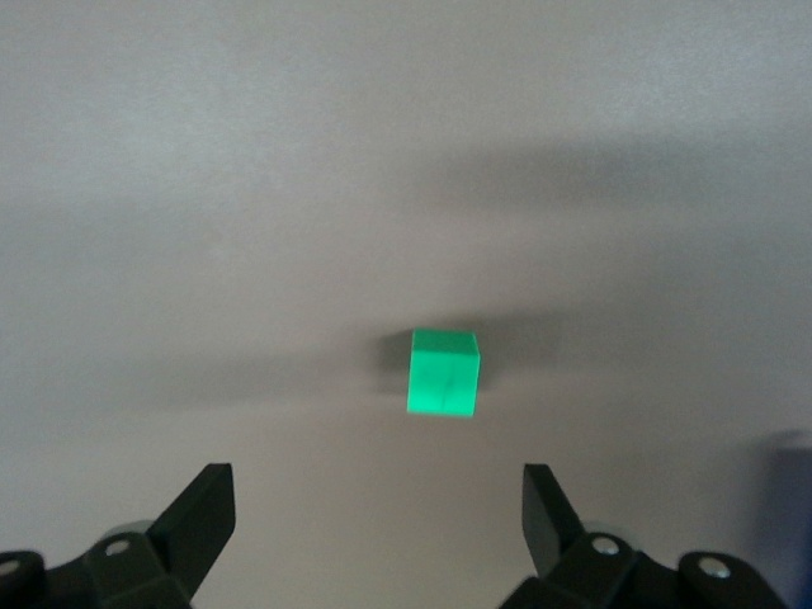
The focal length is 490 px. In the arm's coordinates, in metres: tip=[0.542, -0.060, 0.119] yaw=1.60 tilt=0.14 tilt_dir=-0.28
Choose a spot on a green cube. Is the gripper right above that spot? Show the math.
Green cube: pixel (444, 371)
Where the gripper would land: (400, 370)
Gap right in the picture ≈ 0.024 m
Gap up in the picture ≈ 0.012 m
Picture right, in the arm's axes = (cos(yaw), sin(yaw)) = (cos(1.60), sin(1.60)) = (-0.029, 1.000)
Picture up, in the arm's axes = (-sin(yaw), cos(yaw)) = (-1.000, -0.029)
Move = gap right × picture right + gap up × picture up = 0.024 × (-0.029, 1.000) + 0.012 × (-1.000, -0.029) = (-0.013, 0.024) m
Target = tip + move = (0.542, -0.060) + (-0.013, 0.024) = (0.529, -0.036) m
Length of the move = √((-0.013)² + 0.024²) = 0.027 m
Lined up (within 0.02 m)? 0.027 ≥ 0.02, so no
